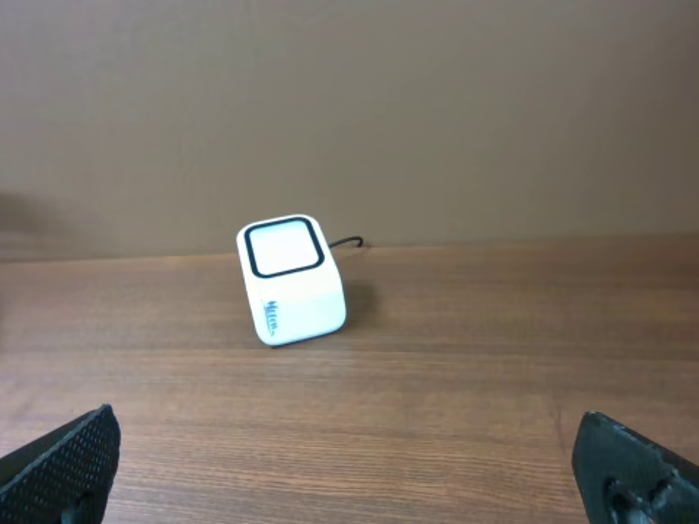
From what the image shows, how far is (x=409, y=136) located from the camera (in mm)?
568

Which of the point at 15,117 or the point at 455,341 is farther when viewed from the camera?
the point at 15,117

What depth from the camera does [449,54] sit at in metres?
0.519

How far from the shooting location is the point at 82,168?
65.4 cm

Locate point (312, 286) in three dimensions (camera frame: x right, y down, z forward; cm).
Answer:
(-3.5, 2.2, 44.4)

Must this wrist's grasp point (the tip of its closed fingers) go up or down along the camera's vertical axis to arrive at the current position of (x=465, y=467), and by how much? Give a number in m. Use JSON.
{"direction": "down", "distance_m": 0.099}

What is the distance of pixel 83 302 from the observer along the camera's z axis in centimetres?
59.3

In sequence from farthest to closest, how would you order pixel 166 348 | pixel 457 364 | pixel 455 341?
pixel 166 348 > pixel 455 341 > pixel 457 364

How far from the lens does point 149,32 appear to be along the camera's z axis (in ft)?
1.821

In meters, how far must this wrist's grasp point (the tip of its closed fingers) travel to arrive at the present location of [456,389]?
0.298

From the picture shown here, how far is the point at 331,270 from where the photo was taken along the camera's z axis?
0.455m

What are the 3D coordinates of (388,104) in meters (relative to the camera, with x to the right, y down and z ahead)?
(0.046, -0.186, 0.555)

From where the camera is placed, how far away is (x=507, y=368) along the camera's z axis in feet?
1.269

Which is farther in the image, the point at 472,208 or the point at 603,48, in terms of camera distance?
the point at 472,208

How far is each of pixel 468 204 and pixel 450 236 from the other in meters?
0.049

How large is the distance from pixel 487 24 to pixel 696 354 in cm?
37.4

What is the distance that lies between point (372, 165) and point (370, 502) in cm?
40.5

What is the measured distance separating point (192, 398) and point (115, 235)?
0.400m

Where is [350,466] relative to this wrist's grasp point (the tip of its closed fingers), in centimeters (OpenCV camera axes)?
(0.1, 10.3, 22.2)

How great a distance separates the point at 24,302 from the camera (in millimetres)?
614

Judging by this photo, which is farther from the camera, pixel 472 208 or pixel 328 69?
pixel 472 208

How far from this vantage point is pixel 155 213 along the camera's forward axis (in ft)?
2.203

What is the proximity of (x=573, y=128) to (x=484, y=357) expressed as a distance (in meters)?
0.303

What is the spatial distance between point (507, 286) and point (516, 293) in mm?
19

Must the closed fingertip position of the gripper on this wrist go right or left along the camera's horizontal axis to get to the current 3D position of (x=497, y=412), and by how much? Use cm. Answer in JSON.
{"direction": "right", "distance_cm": 10.9}

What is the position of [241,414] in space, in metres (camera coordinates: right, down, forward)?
(-0.087, 0.122, 0.377)

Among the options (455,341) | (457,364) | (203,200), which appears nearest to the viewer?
(457,364)
